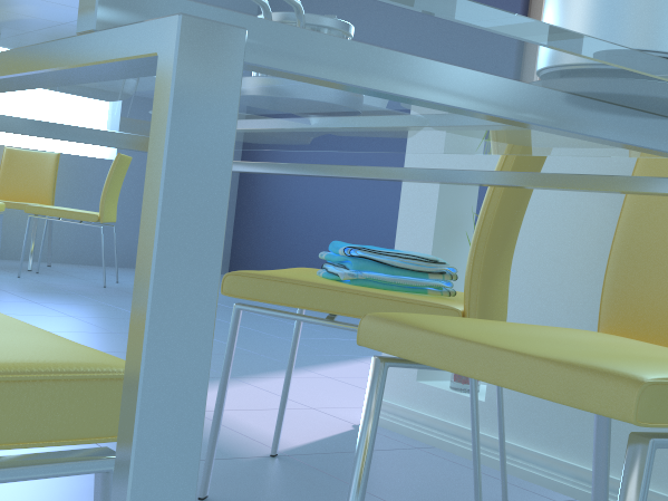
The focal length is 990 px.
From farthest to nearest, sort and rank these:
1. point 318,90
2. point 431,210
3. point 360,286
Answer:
1. point 431,210
2. point 360,286
3. point 318,90

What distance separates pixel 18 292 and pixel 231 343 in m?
3.00

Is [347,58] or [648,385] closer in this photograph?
[347,58]

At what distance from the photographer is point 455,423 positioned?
87.1 inches

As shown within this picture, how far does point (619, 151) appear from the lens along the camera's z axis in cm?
99

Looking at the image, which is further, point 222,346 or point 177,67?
point 222,346

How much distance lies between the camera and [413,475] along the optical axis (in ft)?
6.41

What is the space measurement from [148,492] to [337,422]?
6.60ft

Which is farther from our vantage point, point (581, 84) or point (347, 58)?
point (581, 84)

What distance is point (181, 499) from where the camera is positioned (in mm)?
400

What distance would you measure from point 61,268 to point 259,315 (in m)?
1.89

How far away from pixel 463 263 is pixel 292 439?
60 centimetres

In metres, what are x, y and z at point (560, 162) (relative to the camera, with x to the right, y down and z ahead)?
(0.46, -0.18, 2.04)

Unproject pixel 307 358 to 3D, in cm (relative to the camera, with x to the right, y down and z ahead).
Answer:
(-9, 37, 337)

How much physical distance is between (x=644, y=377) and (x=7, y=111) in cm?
90

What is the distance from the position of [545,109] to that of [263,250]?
6.17m

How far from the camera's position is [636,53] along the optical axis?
0.55 m

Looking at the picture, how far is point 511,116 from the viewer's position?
617 mm

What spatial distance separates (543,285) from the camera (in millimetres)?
2051

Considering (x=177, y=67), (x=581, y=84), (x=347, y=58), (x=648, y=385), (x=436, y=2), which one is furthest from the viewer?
(x=648, y=385)

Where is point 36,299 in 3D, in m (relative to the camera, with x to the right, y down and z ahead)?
(-1.27, 0.21, 4.15)

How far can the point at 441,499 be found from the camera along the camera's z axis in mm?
1808

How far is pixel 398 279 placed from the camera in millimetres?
1618
